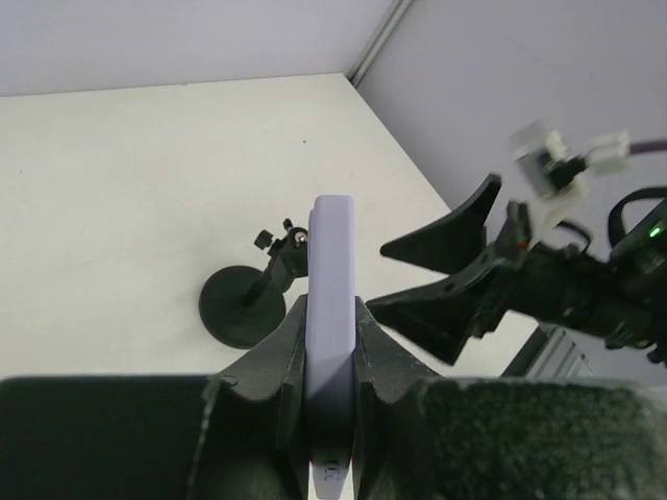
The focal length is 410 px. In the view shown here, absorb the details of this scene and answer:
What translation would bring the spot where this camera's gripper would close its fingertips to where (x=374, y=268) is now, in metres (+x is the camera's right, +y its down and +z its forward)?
(0.066, 0.002, 0.531)

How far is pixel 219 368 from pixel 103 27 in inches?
17.97

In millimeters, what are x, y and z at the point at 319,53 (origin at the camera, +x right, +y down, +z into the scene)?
(-33, -417, 836)

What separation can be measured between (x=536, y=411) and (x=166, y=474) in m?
0.029

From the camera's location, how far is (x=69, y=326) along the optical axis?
1.386ft

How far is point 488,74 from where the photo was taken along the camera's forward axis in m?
0.788

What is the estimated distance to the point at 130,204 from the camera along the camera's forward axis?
1.718 ft

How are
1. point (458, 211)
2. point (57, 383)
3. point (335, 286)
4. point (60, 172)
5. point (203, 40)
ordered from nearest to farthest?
1. point (57, 383)
2. point (335, 286)
3. point (458, 211)
4. point (60, 172)
5. point (203, 40)

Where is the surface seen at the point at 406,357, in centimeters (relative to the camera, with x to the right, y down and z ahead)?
(1.6, 2.2, 8.9)

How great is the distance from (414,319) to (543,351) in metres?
0.616

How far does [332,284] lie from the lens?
10.5 cm

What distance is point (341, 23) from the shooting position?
0.799 m

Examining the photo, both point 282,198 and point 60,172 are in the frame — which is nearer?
point 60,172

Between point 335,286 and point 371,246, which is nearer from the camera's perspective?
point 335,286

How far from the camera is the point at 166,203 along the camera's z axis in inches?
21.63

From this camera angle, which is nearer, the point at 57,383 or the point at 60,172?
the point at 57,383

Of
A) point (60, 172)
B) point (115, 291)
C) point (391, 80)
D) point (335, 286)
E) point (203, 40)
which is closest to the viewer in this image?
point (335, 286)

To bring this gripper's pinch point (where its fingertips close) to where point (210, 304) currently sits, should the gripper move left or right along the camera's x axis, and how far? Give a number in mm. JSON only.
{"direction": "left", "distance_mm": 152}

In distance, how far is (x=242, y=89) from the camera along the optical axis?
74.1 centimetres

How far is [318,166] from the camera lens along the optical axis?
0.738 meters

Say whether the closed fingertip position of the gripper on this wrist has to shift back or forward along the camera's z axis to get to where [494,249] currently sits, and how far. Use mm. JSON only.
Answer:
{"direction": "forward", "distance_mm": 112}

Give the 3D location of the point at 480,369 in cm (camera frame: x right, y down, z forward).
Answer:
(24.4, 19.0, 68.5)

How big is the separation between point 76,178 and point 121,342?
0.221 m

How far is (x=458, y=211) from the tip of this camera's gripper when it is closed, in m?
0.238

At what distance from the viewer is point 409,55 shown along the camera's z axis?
2.886 ft

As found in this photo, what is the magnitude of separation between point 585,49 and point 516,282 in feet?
1.984

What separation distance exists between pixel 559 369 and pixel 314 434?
0.841 m
